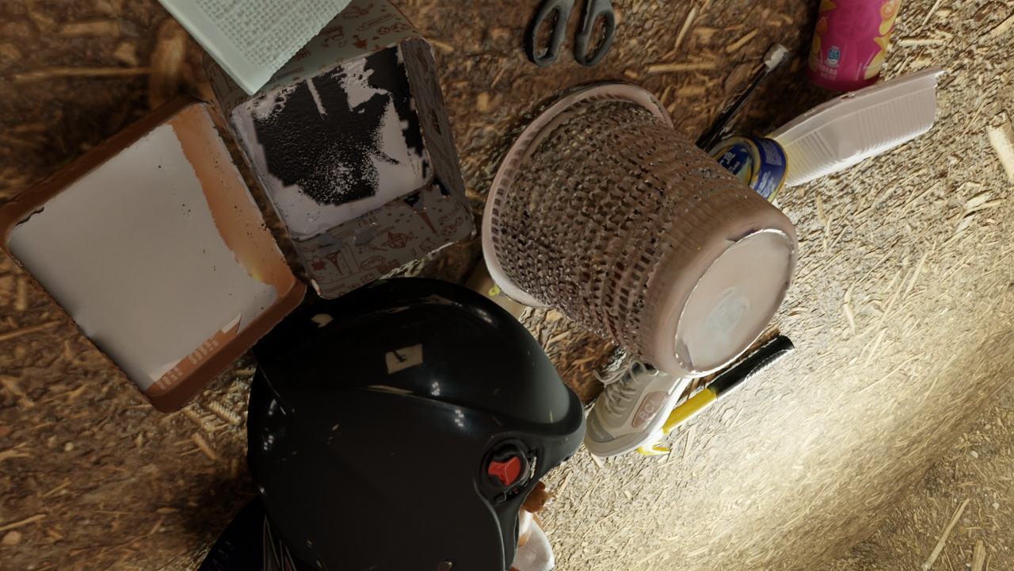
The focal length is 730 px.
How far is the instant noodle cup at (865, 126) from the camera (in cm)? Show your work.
Edge pixels: (769, 134), (940, 73)
Real size ≈ 18.7 cm
Size in pixels = √((940 − 769)² + (134 − 73)²) = 182 px
Distance from the camera = focal length × real size ÷ size in pixels = 730 × 18.7 ÷ 182 = 75.0 cm
